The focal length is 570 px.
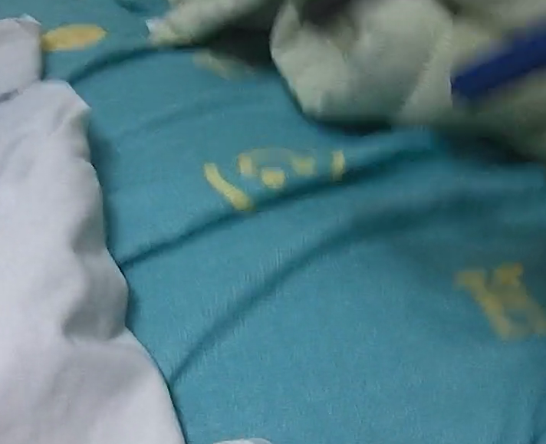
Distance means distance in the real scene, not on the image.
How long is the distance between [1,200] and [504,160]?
0.881 ft

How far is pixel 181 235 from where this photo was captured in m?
0.252

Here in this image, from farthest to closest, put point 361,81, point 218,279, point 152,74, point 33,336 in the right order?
point 152,74 > point 361,81 > point 218,279 > point 33,336

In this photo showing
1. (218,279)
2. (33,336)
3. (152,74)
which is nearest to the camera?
(33,336)

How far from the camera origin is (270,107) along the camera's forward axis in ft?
1.180

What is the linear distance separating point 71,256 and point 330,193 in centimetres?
12.7

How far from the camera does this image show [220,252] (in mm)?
244

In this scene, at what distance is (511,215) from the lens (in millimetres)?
273

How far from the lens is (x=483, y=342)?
21.1 centimetres

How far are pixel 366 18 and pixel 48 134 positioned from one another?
0.589 ft

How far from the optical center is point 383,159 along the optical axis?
30.4 centimetres

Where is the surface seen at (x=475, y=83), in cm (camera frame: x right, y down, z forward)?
(7.0, -5.0, 18.7)

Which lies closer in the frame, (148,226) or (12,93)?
(148,226)

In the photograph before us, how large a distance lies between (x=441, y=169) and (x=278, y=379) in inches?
6.28

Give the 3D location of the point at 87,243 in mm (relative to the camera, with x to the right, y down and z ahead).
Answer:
(-78, 8, 233)

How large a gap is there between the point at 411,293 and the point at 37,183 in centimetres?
17.9

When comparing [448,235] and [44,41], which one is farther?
[44,41]

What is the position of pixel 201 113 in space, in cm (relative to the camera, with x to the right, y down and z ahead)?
(-4.4, -6.9, 35.5)

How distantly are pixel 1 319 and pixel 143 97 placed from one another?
0.214m

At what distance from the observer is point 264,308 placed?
0.728 ft

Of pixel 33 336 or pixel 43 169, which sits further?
pixel 43 169

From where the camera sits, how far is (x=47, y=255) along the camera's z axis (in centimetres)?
22.3

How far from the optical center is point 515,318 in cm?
22.1
